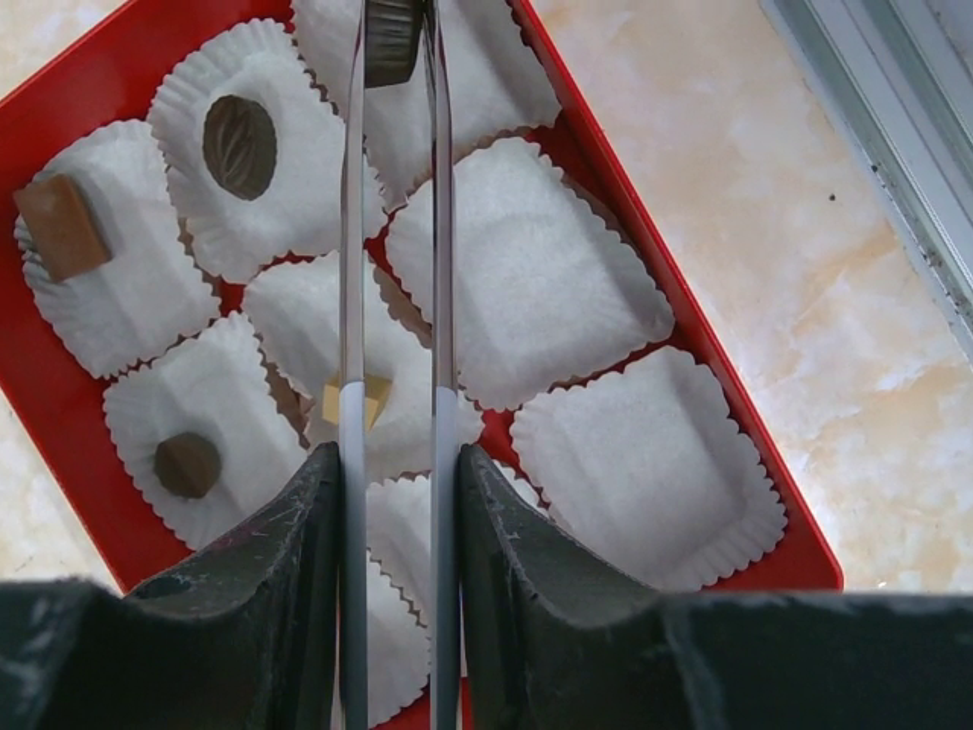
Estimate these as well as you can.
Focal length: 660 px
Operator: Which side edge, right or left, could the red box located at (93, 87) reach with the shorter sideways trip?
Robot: left
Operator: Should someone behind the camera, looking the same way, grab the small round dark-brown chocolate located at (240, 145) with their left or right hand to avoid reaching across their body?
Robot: left
